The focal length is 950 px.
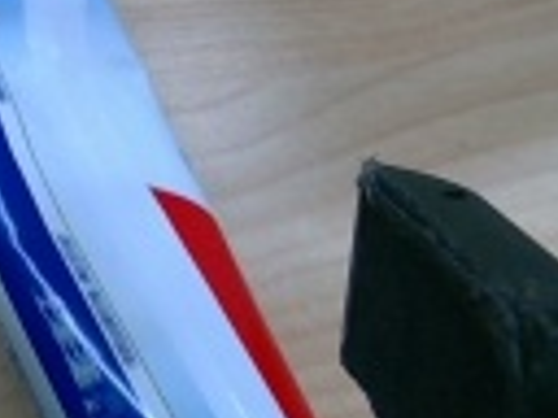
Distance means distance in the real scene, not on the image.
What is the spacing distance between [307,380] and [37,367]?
58 millimetres

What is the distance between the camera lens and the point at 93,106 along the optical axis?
6.28 inches

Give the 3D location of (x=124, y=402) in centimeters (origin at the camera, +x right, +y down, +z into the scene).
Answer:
(-2.3, 2.8, 13.7)

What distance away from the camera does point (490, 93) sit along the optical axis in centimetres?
20.7

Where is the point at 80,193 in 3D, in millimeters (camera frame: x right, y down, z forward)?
(-32, -2, 150)

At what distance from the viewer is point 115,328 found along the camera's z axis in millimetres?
141

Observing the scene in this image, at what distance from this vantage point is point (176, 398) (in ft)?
0.460

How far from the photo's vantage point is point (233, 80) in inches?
7.68

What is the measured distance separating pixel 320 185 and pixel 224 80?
2.8cm

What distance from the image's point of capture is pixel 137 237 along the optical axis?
0.500ft

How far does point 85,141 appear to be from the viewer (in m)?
0.155

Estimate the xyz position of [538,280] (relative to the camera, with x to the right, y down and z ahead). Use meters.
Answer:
(0.020, 0.006, 0.084)

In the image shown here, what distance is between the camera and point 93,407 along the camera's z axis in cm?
13.6

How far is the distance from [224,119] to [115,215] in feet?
0.155

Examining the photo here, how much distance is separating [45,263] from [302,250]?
2.37 inches

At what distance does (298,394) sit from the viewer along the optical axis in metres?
0.158

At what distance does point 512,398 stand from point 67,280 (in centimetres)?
8.0
